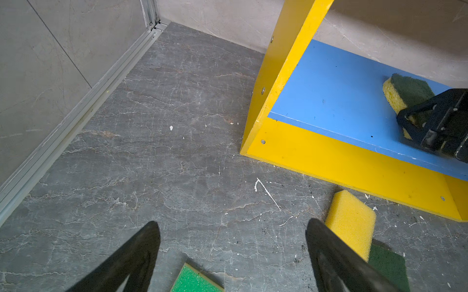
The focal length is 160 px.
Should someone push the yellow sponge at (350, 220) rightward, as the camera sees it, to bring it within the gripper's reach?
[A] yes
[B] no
B
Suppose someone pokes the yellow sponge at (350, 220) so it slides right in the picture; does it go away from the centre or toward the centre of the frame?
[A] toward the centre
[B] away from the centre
B
